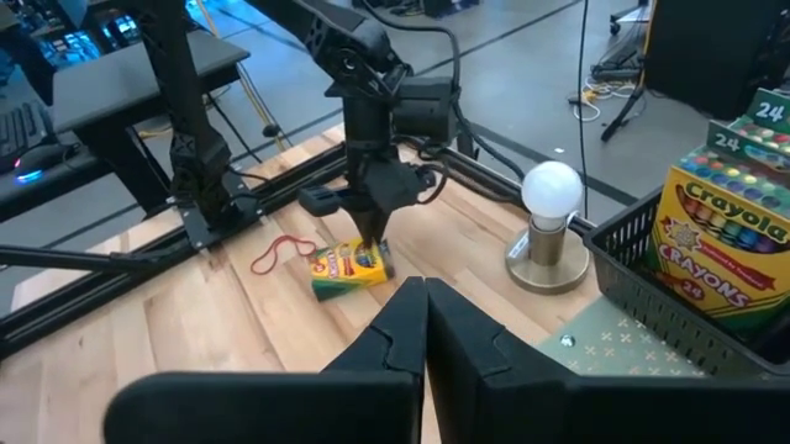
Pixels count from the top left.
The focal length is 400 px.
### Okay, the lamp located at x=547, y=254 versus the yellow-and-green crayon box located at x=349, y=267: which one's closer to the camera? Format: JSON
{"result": "lamp"}

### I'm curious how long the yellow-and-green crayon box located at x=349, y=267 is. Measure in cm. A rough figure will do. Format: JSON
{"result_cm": 11}

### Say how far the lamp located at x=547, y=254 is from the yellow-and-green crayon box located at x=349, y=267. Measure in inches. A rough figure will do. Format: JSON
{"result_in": 10}

